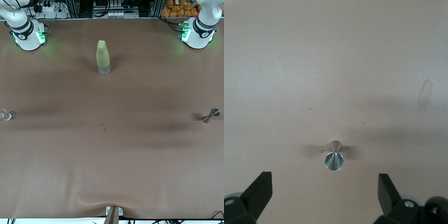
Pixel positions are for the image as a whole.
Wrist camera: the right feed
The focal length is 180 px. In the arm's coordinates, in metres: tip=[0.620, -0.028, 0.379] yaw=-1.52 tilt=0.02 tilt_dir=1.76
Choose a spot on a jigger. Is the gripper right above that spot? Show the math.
Jigger: pixel (334, 157)
Going straight down, the gripper lands at: (336, 122)
Offset right in the picture ≈ -0.004 m
Offset up in the picture ≈ -0.076 m
Picture right, in the arm's axes = (cos(yaw), sin(yaw)) = (cos(-1.52), sin(-1.52)) = (0.051, -0.999)
Picture up, in the arm's axes = (-sin(yaw), cos(yaw)) = (0.999, 0.051)
Move = offset right × picture right + offset up × picture up = -0.004 × (0.051, -0.999) + (-0.076) × (0.999, 0.051) = (-0.076, 0.000) m
New position = tip + move = (0.620, -0.028) + (-0.076, 0.000) = (0.544, -0.028) m
Length of the move = √((-0.076)² + 0.000²) = 0.076 m
Lined up (within 0.02 m)? 0.076 ≥ 0.02, so no
